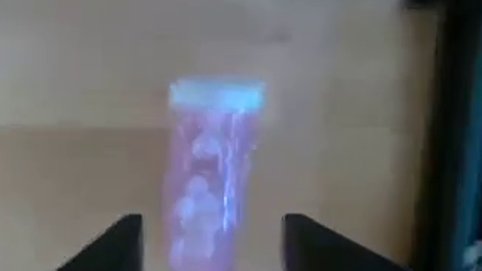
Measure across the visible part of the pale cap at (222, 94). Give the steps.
Real span: about 2.9 cm
Edges: (169, 92), (262, 96)
Apparent span = sqrt((262 - 169)^2 + (96 - 92)^2) = 93 px
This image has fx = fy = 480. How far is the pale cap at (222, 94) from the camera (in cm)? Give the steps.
Depth = focal length * real span / apparent span = 480 * 2.9 / 93 = 15.0 cm
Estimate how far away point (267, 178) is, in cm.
15.9
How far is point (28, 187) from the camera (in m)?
0.15
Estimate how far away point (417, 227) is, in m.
0.17
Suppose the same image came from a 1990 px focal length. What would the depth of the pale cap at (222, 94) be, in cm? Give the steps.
Depth = focal length * real span / apparent span = 1990 * 2.9 / 93 = 62.1 cm
